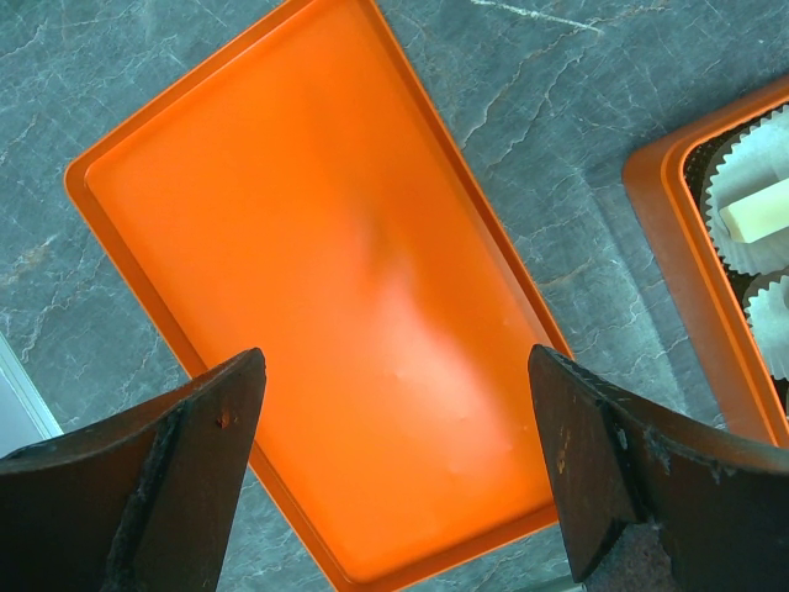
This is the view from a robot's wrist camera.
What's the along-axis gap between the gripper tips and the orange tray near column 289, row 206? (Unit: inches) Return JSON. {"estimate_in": 5.3}
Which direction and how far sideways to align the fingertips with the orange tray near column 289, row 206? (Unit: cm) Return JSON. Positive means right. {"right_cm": -6.2}
